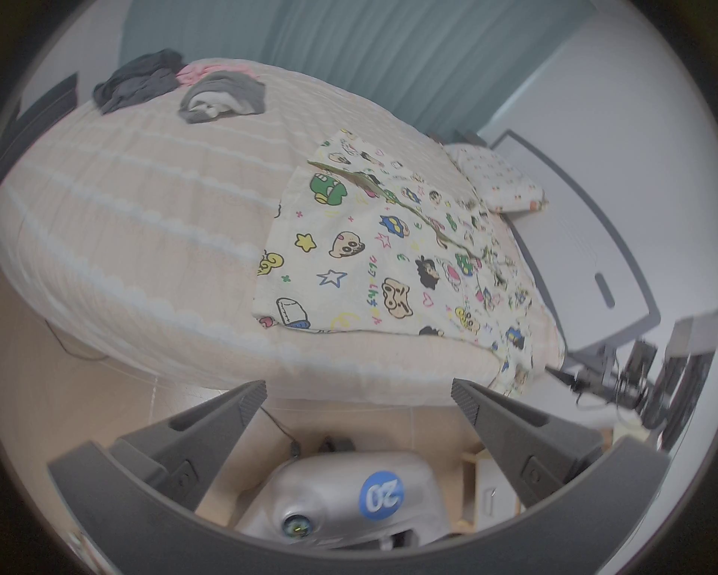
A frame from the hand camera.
Which lies at the greater depth: the spot at (330, 301) or the spot at (512, 386)?
a. the spot at (330, 301)
b. the spot at (512, 386)
=> b. the spot at (512, 386)
Looking from the camera, how much further away is the spot at (438, 335) than the spot at (326, 364)?
a. 6.2 centimetres
b. 4.2 centimetres
c. 9.2 centimetres
d. 2.9 centimetres
=> a. 6.2 centimetres
Hey, which is nearer the camera, the spot at (377, 180) or the spot at (321, 392)?
a. the spot at (321, 392)
b. the spot at (377, 180)
=> a. the spot at (321, 392)
Tell me the distance between the camera and the spot at (236, 185).
a. 19.2 centimetres
b. 28.3 centimetres
=> a. 19.2 centimetres
